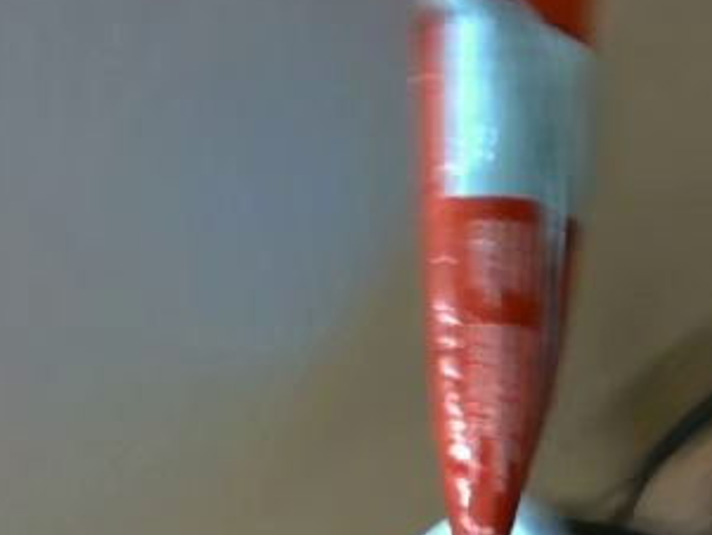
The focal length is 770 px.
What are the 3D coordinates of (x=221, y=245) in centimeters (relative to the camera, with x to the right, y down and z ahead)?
(-2.9, -0.5, 18.0)

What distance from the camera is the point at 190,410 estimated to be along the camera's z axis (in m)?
0.228

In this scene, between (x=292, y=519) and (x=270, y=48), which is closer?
(x=270, y=48)

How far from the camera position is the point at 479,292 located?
79mm

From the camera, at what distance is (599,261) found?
0.179m

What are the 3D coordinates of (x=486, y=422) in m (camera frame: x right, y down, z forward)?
(0.014, 0.016, 0.078)

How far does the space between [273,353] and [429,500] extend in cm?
9.1

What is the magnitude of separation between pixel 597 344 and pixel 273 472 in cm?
11.4

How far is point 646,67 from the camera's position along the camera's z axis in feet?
0.462

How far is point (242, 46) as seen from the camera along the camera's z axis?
0.144 metres

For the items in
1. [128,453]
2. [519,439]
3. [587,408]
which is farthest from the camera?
[128,453]

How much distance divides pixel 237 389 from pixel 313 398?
0.021 metres

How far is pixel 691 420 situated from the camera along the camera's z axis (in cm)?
22.3

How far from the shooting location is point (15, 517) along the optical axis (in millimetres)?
278

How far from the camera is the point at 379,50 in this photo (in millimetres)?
143

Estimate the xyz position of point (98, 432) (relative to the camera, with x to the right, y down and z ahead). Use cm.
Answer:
(-7.4, 4.9, 23.7)

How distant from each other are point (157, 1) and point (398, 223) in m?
0.065

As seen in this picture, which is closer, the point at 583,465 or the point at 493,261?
the point at 493,261

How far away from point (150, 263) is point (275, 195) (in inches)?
1.46

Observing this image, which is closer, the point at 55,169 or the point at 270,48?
the point at 270,48

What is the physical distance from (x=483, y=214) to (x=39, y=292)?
0.144 metres

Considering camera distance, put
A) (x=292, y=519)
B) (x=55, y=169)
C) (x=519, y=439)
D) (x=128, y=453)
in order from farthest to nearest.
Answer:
(x=292, y=519), (x=128, y=453), (x=55, y=169), (x=519, y=439)

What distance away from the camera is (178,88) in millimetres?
151
